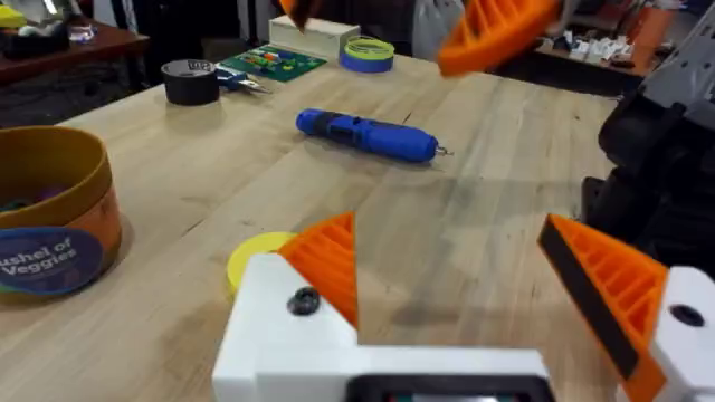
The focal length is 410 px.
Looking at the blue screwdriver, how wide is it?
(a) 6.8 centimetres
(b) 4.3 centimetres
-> b
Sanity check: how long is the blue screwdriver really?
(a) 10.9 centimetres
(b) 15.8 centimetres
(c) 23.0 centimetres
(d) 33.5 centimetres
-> c
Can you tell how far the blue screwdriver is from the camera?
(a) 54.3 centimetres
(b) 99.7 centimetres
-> a
